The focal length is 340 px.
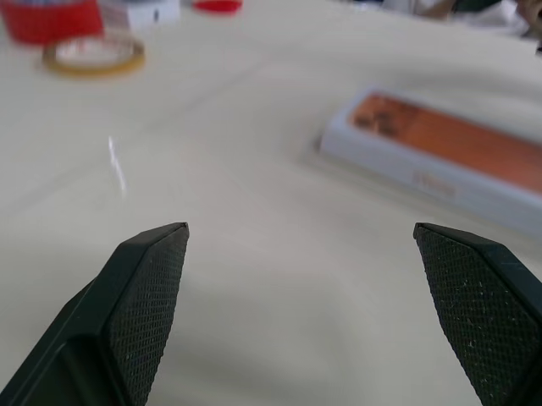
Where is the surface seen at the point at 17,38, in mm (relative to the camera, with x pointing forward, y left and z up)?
(382, 297, 195)

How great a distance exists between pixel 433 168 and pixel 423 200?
2.3 cm

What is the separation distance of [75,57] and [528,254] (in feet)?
1.514

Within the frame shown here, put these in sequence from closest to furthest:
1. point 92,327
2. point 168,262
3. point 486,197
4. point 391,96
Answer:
point 92,327 → point 168,262 → point 486,197 → point 391,96

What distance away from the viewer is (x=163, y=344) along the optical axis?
0.079 metres

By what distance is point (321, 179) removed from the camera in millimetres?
242

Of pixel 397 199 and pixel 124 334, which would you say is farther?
pixel 397 199

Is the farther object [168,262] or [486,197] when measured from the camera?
[486,197]

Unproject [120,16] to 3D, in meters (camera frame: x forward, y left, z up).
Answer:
(0.452, 0.208, 0.260)

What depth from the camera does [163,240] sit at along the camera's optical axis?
0.269ft

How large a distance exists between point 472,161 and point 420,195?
0.046 metres

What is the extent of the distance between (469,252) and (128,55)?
1.354 ft

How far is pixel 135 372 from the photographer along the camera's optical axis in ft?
0.211

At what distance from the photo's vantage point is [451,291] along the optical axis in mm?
82

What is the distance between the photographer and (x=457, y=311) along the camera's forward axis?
0.261 feet

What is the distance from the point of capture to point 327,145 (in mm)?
264

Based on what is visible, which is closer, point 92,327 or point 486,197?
point 92,327

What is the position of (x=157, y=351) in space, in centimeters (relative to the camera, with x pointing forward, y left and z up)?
(7.5, 2.6, -3.4)

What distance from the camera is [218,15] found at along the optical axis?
1.770 feet

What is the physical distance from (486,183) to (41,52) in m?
0.469

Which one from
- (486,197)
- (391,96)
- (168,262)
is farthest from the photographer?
(391,96)

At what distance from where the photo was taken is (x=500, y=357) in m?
0.064

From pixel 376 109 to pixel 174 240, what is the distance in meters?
0.239
